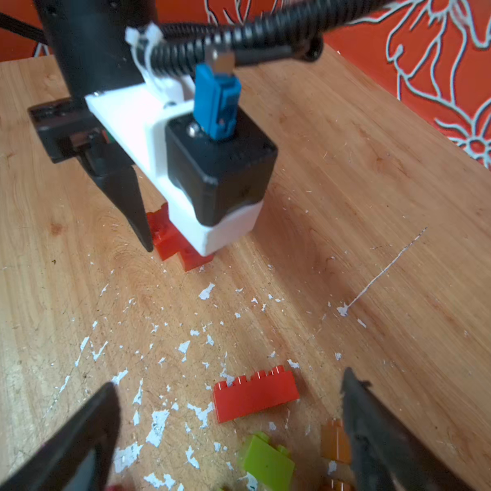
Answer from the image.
Panning which way, left or right, would be a mistake if you want the brown brick at (335, 442) centred in the shot? -> left
Which direction, left or right, in the image should the brown brick at (335, 442) be carried to place it onto the long red brick at (253, 394)? -> left
